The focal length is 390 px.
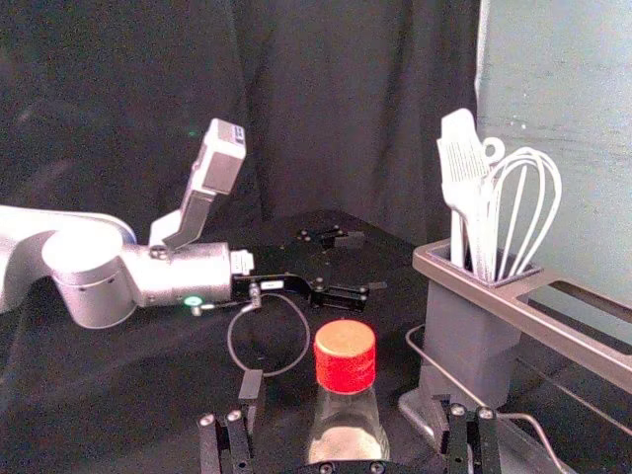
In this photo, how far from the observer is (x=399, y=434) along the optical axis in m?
0.336

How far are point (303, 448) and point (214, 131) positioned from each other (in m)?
0.266

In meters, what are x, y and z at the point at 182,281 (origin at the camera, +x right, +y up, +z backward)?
(-0.118, -0.039, -0.345)

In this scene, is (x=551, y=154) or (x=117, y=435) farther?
(x=551, y=154)

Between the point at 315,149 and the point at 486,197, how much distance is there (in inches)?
24.05

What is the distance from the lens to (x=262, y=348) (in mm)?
444

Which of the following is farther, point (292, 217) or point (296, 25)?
point (292, 217)

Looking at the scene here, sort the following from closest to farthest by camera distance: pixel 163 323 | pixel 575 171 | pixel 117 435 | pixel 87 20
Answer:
pixel 117 435, pixel 163 323, pixel 87 20, pixel 575 171

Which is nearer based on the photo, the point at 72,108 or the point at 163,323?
the point at 163,323

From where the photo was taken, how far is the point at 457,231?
0.294 metres

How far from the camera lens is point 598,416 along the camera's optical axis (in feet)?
1.135

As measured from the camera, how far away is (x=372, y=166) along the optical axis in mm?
882

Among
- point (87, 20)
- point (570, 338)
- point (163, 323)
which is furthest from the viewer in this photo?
point (87, 20)

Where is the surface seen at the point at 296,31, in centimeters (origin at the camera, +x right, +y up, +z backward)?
(-3.5, 39.0, -72.8)

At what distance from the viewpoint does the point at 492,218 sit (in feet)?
0.852

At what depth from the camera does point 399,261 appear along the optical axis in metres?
0.642

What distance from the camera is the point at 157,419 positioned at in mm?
360

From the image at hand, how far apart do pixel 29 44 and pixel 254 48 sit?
356 mm

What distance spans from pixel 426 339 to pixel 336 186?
1.975 feet

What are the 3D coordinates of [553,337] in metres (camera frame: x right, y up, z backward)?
(0.127, -0.053, -0.206)

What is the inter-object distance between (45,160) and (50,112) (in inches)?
3.30

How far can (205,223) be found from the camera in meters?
0.791

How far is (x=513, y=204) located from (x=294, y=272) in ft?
2.125
